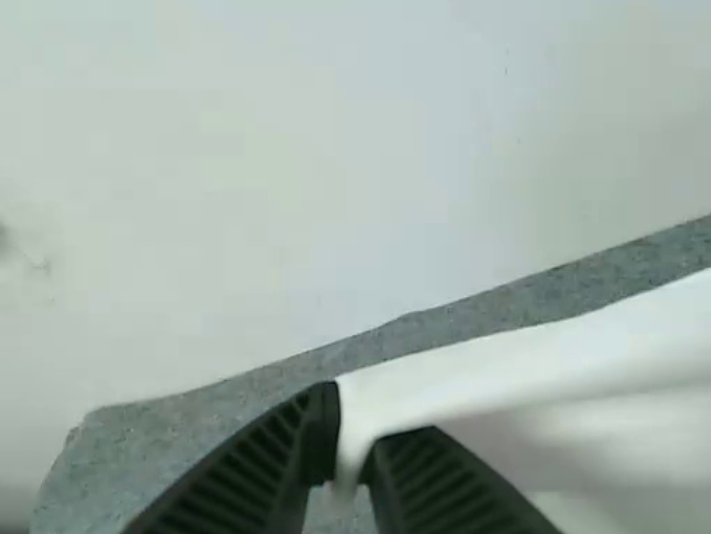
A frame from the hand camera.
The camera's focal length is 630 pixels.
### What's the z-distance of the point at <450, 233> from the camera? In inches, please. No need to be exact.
20 inches

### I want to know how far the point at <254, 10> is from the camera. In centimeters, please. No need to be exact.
38 centimeters

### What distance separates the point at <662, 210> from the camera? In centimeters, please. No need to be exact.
49 centimeters

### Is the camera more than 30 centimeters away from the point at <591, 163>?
yes

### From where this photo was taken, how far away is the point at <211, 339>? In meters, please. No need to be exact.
0.57 meters

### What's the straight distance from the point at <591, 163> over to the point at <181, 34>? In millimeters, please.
293 millimeters

